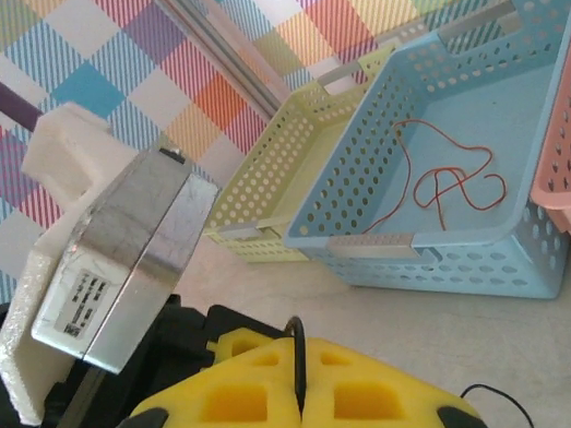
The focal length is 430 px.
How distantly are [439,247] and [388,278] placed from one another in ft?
0.293

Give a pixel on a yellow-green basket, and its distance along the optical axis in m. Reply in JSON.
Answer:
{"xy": [277, 187], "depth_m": 0.637}

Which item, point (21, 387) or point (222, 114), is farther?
point (222, 114)

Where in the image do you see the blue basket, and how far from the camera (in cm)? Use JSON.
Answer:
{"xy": [474, 253], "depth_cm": 26.1}

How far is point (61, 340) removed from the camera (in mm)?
110

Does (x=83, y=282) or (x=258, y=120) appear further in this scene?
(x=258, y=120)

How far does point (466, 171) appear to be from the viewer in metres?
0.400

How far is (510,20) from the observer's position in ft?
1.325

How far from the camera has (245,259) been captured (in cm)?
57.7

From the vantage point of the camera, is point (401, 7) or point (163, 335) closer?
point (163, 335)

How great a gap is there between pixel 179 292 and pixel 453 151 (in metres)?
0.455

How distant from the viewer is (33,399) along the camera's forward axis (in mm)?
122

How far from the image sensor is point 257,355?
82 millimetres

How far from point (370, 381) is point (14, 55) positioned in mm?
805

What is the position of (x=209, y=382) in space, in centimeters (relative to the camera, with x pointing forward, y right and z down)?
(7.2, -1.3, 2.8)

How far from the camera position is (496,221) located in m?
0.337

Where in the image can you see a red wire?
[435, 192]

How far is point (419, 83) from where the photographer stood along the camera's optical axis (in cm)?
51.1

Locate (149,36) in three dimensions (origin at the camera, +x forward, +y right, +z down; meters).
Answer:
(0.790, -0.254, -0.331)

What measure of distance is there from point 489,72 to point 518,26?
0.191ft
